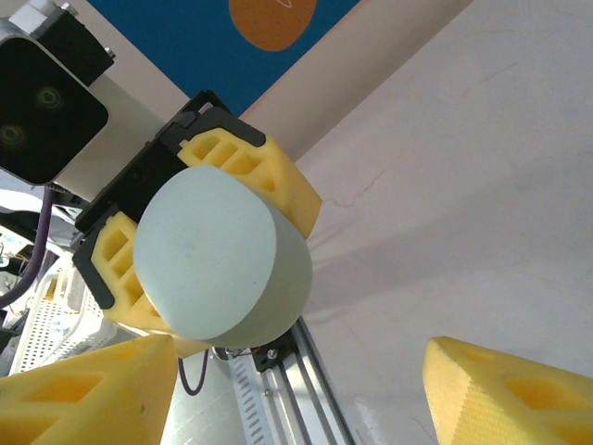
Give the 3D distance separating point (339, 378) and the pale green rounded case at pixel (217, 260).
Approximately 40.2 cm.

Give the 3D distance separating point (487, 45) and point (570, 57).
Approximately 13.6 cm.

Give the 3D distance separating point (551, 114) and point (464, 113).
Approximately 11.5 cm.

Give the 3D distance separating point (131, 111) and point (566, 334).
Approximately 39.6 cm.

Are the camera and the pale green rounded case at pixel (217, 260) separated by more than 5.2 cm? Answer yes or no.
Yes.

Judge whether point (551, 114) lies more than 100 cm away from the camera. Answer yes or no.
No.

